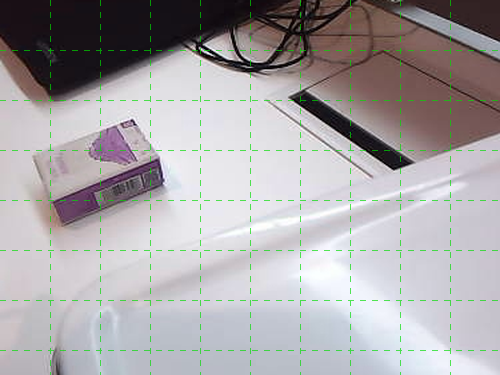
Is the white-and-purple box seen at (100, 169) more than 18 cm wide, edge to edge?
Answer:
nope
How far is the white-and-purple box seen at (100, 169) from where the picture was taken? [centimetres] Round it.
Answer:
40
